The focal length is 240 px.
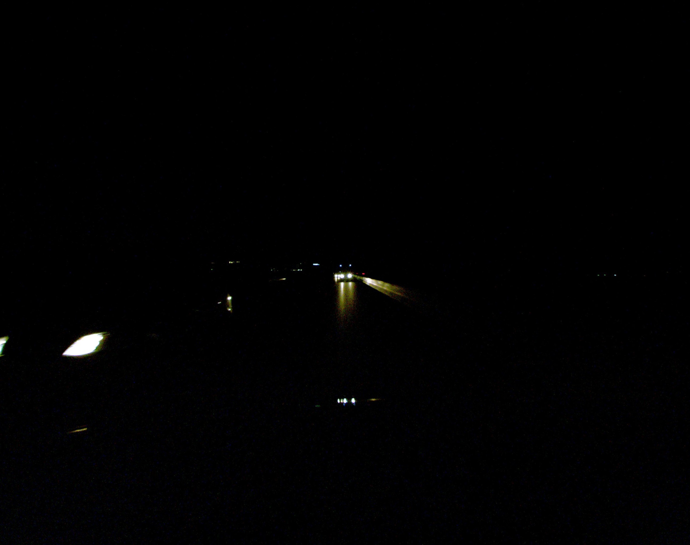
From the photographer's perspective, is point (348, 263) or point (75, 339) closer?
point (75, 339)

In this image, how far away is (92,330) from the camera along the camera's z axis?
364 cm

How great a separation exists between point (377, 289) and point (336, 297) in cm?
546

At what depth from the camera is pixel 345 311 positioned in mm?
10452

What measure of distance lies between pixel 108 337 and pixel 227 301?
297 centimetres

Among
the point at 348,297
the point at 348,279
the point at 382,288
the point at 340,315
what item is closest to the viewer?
the point at 340,315

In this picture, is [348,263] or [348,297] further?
[348,263]

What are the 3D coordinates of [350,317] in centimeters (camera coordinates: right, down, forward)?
(16, 157, 910)

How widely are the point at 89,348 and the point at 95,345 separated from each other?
10cm

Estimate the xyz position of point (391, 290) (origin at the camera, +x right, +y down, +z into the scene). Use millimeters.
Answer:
(2778, 937, 14829)

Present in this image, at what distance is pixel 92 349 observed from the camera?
131 inches

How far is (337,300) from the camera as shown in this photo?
48.0ft

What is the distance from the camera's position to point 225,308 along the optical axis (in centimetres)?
640

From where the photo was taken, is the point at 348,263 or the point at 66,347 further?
the point at 348,263

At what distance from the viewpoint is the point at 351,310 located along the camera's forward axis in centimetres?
1061

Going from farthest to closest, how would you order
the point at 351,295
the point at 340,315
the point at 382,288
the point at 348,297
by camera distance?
the point at 382,288 > the point at 351,295 > the point at 348,297 > the point at 340,315

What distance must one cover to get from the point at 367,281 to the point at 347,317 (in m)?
24.2

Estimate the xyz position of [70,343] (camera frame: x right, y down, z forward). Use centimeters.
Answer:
(-377, 93, 331)

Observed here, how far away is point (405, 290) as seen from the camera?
11445 mm

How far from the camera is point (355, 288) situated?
24.8 meters

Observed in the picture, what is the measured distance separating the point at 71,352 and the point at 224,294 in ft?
10.7

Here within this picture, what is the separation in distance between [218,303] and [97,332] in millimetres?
2514

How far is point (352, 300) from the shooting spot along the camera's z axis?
14608 mm
